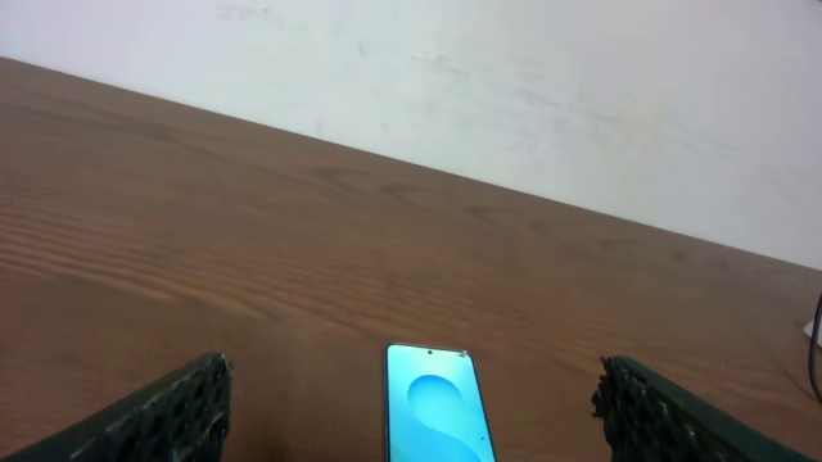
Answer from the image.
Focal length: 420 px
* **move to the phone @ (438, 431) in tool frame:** Right by 1.5 cm / down by 15.3 cm / forward by 10.7 cm.
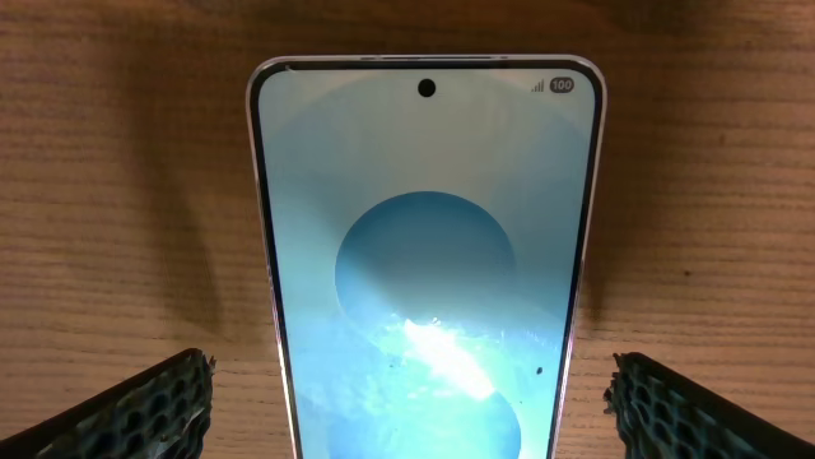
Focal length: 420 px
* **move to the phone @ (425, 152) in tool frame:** Right by 0.4 cm / up by 4.9 cm / forward by 1.1 cm.
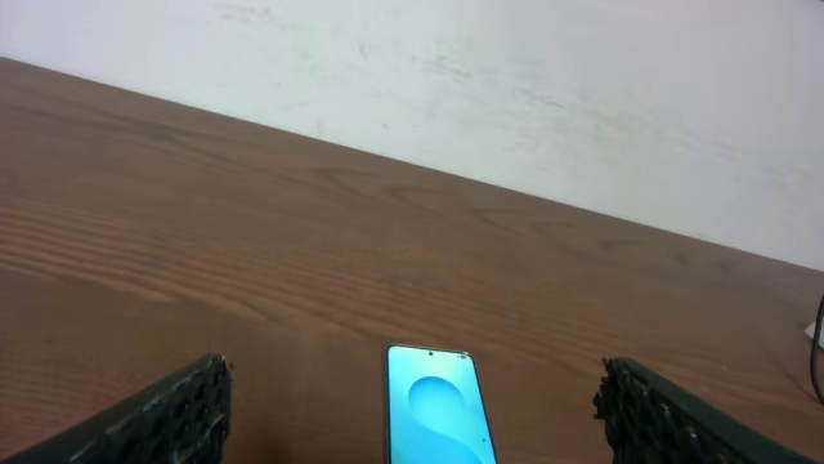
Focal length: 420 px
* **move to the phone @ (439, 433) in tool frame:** Right by 1.5 cm / down by 15.3 cm / forward by 10.7 cm.
